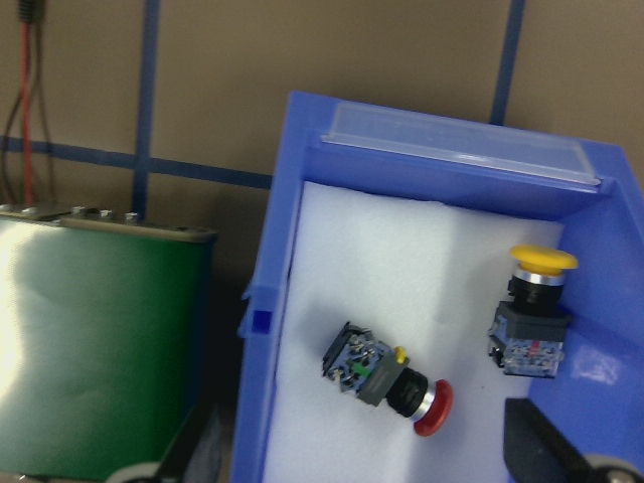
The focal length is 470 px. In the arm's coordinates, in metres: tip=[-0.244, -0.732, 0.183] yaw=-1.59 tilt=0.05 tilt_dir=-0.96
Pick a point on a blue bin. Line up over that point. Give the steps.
Blue bin: pixel (578, 183)
Going straight down, the gripper lands at: (334, 312)
Error right in the picture ≈ 0.137 m
Error up in the picture ≈ 0.079 m
Picture right, in the arm's axes = (cos(yaw), sin(yaw)) = (cos(-1.59), sin(-1.59)) = (-0.019, -1.000)
Picture up, in the arm's axes = (-sin(yaw), cos(yaw)) = (1.000, -0.019)
Move = error right · picture right + error up · picture up = 0.137 · (-0.019, -1.000) + 0.079 · (1.000, -0.019) = (0.076, -0.139) m
Goal = tip + move = (-0.244, -0.732) + (0.076, -0.139) = (-0.168, -0.871) m
Length of the move = √(0.076² + (-0.139)²) = 0.158 m
Lined up already (within 0.02 m)? 0.158 ≥ 0.02, so no
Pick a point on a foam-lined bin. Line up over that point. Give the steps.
Foam-lined bin: pixel (398, 208)
Going straight down, the gripper lands at: (334, 312)
Error right in the picture ≈ 0.042 m
Error up in the picture ≈ 0.066 m
Picture right, in the arm's axes = (cos(yaw), sin(yaw)) = (cos(-1.59), sin(-1.59)) = (-0.019, -1.000)
Picture up, in the arm's axes = (-sin(yaw), cos(yaw)) = (1.000, -0.019)
Move = error right · picture right + error up · picture up = 0.042 · (-0.019, -1.000) + 0.066 · (1.000, -0.019) = (0.065, -0.043) m
Goal = tip + move = (-0.244, -0.732) + (0.065, -0.043) = (-0.179, -0.775) m
Length of the move = √(0.065² + (-0.043)²) = 0.078 m
Lined up already (within 0.02 m)? 0.078 ≥ 0.02, so no
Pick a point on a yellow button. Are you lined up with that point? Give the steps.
Yellow button: pixel (541, 261)
Going straight down, the gripper lands at: (334, 312)
Error right in the picture ≈ 0.121 m
Error up in the picture ≈ 0.033 m
Picture right, in the arm's axes = (cos(yaw), sin(yaw)) = (cos(-1.59), sin(-1.59)) = (-0.019, -1.000)
Picture up, in the arm's axes = (-sin(yaw), cos(yaw)) = (1.000, -0.019)
Move = error right · picture right + error up · picture up = 0.121 · (-0.019, -1.000) + 0.033 · (1.000, -0.019) = (0.031, -0.122) m
Goal = tip + move = (-0.244, -0.732) + (0.031, -0.122) = (-0.213, -0.854) m
Length of the move = √(0.031² + (-0.122)²) = 0.126 m
Lined up (within 0.02 m)? 0.126 ≥ 0.02, so no
